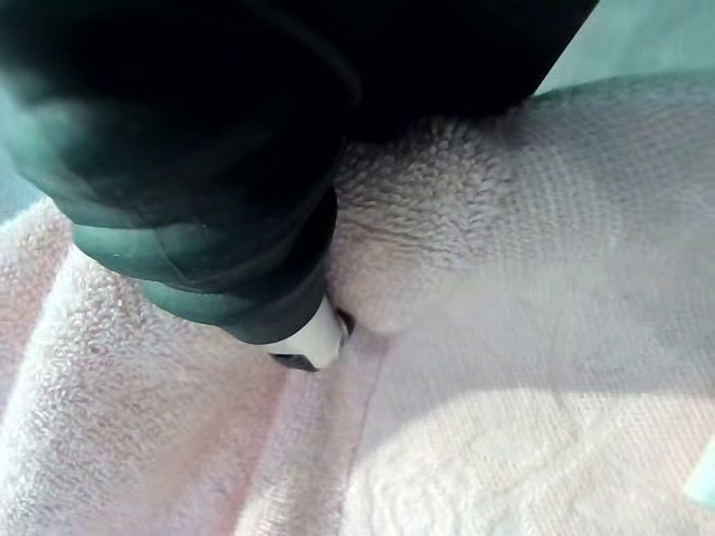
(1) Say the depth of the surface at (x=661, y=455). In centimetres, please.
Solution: 12.6cm
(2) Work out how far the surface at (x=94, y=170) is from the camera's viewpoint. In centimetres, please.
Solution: 4.5cm
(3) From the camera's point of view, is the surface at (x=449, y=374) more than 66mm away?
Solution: Yes
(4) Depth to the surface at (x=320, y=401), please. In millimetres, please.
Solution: 109mm
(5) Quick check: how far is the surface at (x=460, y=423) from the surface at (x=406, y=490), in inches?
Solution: 1.2in
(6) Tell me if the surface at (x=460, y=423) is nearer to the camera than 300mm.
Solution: Yes
